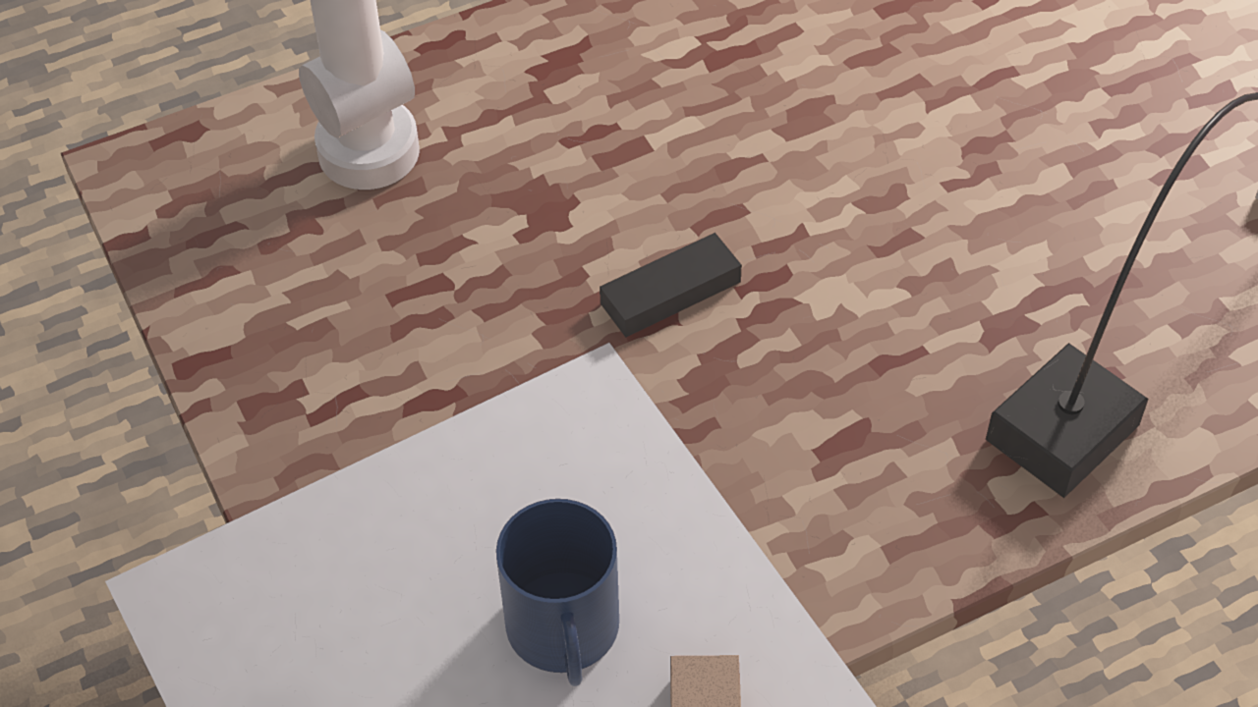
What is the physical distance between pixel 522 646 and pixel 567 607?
3.44 inches

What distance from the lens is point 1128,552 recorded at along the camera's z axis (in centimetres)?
244.8

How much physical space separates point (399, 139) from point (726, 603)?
556 millimetres

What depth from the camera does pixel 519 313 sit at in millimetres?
1728

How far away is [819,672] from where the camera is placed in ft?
4.959

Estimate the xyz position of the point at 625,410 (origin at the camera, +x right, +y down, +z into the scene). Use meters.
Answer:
(-0.003, 0.049, 1.663)

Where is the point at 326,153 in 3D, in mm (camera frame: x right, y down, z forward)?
(-279, -185, 1800)

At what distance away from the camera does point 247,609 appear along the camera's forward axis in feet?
5.090

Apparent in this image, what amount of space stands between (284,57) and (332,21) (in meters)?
1.366

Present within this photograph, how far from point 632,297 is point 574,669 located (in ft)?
1.288

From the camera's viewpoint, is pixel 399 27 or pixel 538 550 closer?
pixel 538 550

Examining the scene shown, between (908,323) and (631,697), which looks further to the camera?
(908,323)

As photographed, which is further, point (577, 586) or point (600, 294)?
point (600, 294)

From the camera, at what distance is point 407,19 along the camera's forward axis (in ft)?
9.986

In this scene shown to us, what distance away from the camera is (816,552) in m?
1.576

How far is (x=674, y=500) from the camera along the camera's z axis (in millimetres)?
1608

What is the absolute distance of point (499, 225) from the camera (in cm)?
179.0
